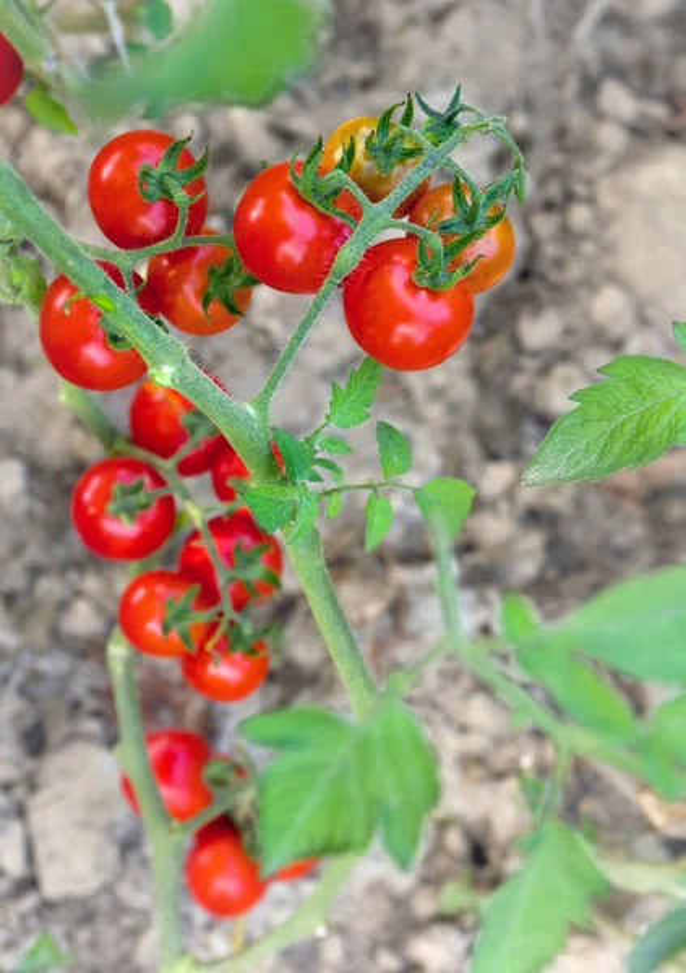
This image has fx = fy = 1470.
Of the cherry tomato located at (404, 310) and the green leaf located at (343, 784), the shallower in depth is the green leaf.
The green leaf located at (343, 784) measures 35 mm across.
distance from the cherry tomato located at (404, 310) to the green leaf located at (343, 784) is roughly 114 mm
The width across the cherry tomato located at (404, 310) works out to 27 mm.
